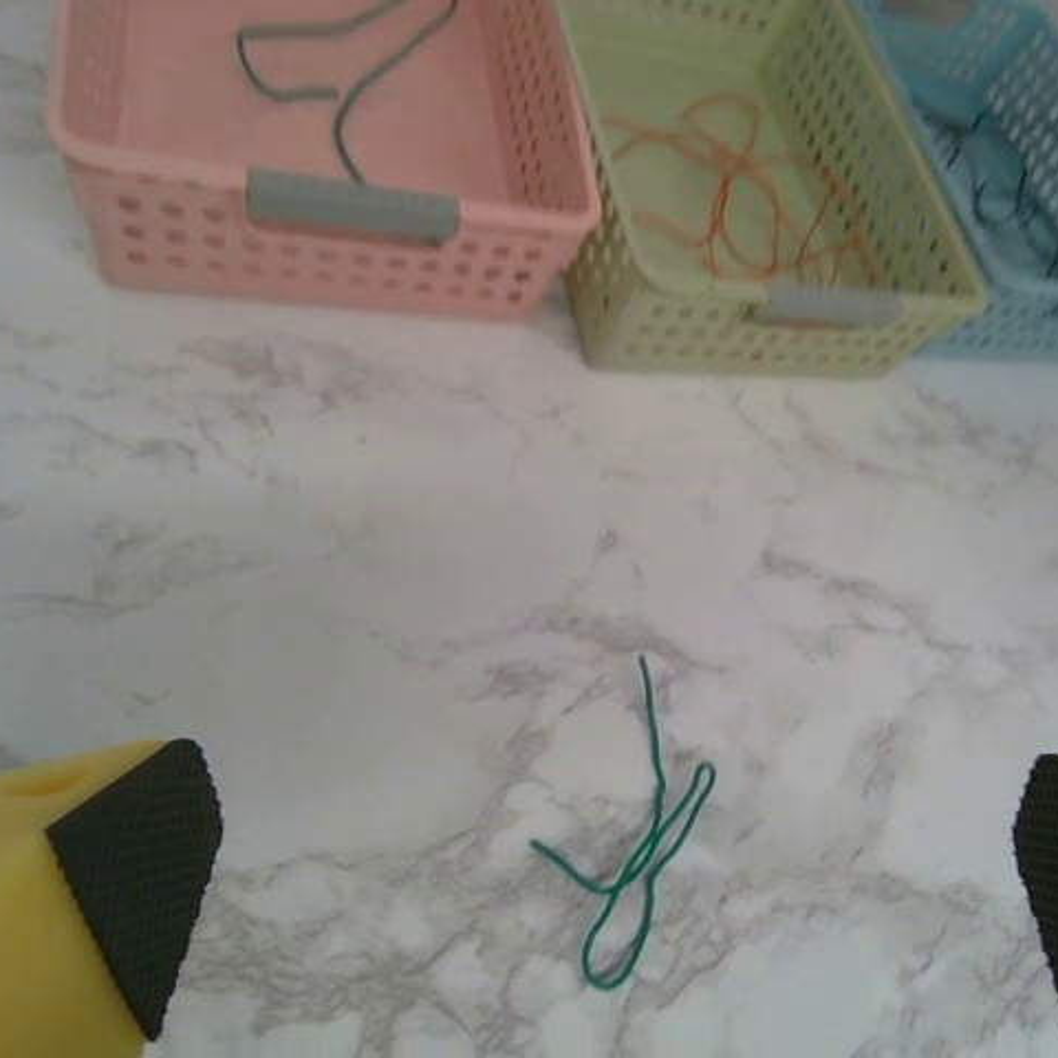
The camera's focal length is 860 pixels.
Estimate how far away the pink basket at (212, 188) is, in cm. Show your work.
Actual size ≈ 20.5 cm
Edges: (69, 159), (589, 159)
Apparent size = 589 - 69 = 520 px
Depth = focal length · actual size / apparent size = 860 · 20.5 / 520 = 33.9 cm
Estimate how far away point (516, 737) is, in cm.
34.3
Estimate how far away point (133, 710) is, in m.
0.299
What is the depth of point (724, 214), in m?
0.528
